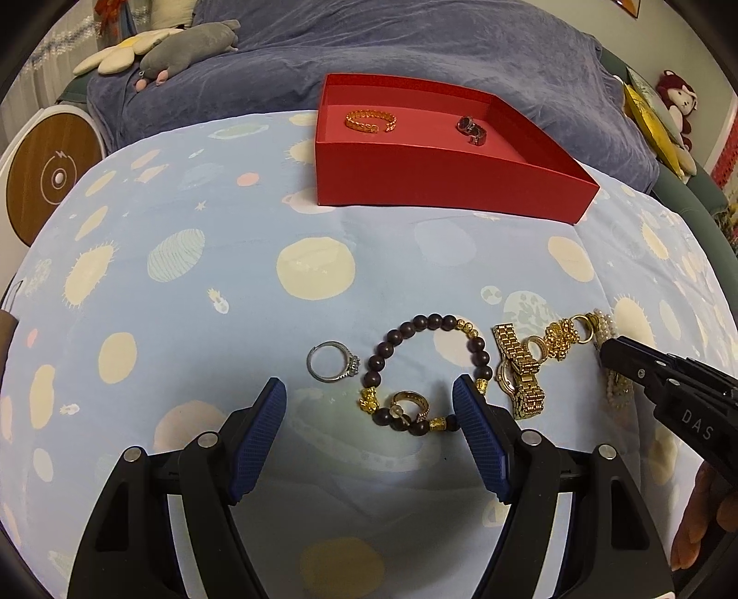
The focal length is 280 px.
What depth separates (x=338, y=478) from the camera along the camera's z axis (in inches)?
4.06

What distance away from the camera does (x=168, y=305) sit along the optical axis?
13.8 cm

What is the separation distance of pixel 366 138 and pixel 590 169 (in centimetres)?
37.2

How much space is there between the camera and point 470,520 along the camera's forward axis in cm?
9.5

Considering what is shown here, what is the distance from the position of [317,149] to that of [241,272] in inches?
3.34

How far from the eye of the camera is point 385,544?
0.088 m

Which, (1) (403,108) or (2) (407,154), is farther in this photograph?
(1) (403,108)

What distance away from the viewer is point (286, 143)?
239mm

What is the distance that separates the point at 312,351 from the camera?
13.2 centimetres

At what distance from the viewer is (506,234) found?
7.55 inches

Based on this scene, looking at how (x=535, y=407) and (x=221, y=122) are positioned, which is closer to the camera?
(x=535, y=407)

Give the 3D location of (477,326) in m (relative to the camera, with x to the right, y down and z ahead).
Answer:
(0.058, 0.009, 0.148)

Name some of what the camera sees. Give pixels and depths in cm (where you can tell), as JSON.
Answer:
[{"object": "gold bangle", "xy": [371, 120]}, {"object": "purple blanket", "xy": [414, 50]}, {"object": "red box", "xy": [437, 184], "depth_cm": 17.9}, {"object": "dark bead bracelet", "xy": [428, 322]}, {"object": "gold ring", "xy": [408, 403]}, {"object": "silver ring", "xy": [333, 361]}]

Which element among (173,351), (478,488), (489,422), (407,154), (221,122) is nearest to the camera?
(489,422)

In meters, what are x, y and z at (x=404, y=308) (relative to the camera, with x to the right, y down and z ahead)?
(0.018, -0.001, 0.150)

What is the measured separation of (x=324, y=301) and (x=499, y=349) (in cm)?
9.7

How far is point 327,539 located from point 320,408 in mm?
60

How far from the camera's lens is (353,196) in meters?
0.182
